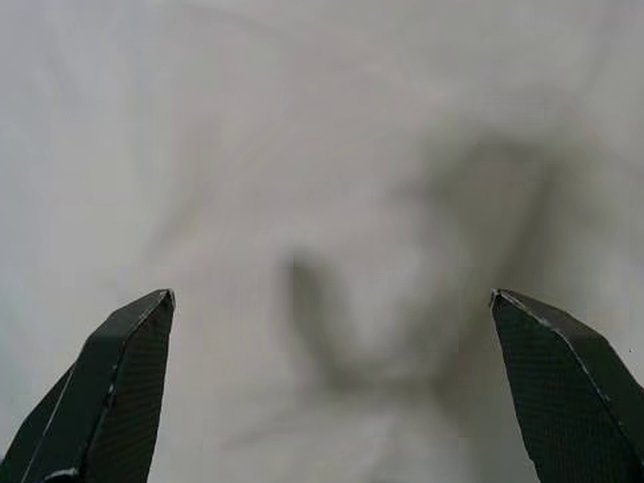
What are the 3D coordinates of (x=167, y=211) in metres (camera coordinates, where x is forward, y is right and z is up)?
(0.177, -0.052, 0.010)

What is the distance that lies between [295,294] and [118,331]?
104 mm

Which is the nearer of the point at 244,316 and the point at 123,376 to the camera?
the point at 123,376

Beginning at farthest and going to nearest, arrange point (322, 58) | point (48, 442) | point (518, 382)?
1. point (322, 58)
2. point (518, 382)
3. point (48, 442)

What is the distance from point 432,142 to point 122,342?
12.7 centimetres

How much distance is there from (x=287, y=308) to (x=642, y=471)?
125 mm

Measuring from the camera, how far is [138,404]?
0.084 metres

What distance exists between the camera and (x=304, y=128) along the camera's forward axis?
0.172m

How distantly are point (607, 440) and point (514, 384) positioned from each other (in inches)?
1.17

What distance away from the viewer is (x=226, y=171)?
0.175 m

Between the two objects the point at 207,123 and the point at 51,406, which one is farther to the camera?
the point at 207,123

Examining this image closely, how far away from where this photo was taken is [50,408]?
72 millimetres

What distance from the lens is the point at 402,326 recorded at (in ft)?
0.650

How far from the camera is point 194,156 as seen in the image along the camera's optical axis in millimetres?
175

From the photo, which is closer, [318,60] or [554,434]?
[554,434]

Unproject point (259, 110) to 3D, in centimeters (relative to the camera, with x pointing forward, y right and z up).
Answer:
(17.2, -2.0, 4.2)

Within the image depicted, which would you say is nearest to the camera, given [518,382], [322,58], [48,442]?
[48,442]

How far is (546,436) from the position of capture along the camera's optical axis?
0.303 feet

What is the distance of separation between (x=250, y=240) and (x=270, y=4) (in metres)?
0.075

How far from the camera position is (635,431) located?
0.072 metres

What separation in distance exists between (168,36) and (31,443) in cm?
14.7

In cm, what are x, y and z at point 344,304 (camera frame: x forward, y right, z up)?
(18.8, 0.8, -2.2)

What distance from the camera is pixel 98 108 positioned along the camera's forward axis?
0.618 feet
